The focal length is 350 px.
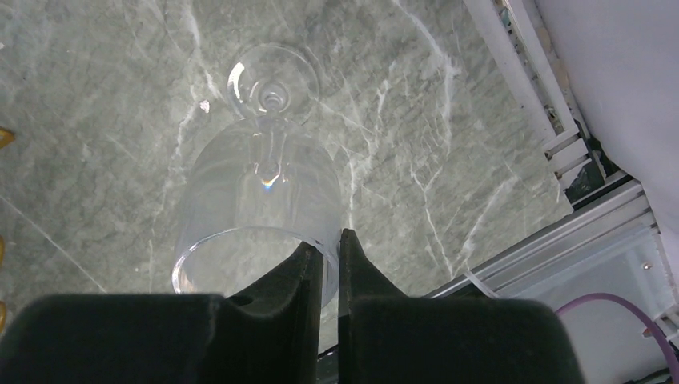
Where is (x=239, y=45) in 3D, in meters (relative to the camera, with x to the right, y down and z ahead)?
(-0.076, -0.104, 0.247)

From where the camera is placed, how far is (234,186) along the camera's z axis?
0.13 meters

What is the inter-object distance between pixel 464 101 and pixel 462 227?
138mm

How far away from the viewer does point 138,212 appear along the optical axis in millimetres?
317

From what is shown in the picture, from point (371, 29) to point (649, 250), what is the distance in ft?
1.36

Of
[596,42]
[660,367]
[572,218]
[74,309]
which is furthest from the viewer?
[660,367]

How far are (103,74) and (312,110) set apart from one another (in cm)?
15.4

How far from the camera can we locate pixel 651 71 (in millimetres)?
224

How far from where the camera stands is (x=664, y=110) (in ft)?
0.79

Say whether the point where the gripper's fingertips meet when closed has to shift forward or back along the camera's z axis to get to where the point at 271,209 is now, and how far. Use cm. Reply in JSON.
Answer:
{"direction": "back", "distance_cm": 2.5}

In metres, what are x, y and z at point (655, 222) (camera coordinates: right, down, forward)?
(0.343, 0.036, 0.380)

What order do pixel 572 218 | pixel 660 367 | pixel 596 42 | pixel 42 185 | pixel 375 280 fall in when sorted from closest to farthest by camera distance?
pixel 375 280
pixel 596 42
pixel 42 185
pixel 572 218
pixel 660 367

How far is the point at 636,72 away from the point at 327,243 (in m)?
0.26

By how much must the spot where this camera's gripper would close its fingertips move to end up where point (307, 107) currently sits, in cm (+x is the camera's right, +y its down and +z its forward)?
(-2.4, -8.5, 12.8)

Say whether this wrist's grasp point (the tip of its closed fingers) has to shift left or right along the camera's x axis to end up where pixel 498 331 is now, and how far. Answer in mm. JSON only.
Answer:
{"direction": "right", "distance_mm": 20}

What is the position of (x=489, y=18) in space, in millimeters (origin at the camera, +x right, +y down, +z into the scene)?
(106, -126, 254)

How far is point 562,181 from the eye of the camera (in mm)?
348

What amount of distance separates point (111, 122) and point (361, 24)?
0.677ft

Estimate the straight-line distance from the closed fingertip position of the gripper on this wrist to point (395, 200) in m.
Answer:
0.19

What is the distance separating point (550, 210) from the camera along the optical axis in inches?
14.17

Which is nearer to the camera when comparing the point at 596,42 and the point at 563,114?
the point at 596,42

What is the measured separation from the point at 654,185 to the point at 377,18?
304 millimetres

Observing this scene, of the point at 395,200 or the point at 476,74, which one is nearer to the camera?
the point at 476,74

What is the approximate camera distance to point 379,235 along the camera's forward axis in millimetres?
358

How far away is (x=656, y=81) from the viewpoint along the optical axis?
227mm

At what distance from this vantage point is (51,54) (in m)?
0.24

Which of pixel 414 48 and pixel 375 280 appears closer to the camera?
pixel 375 280
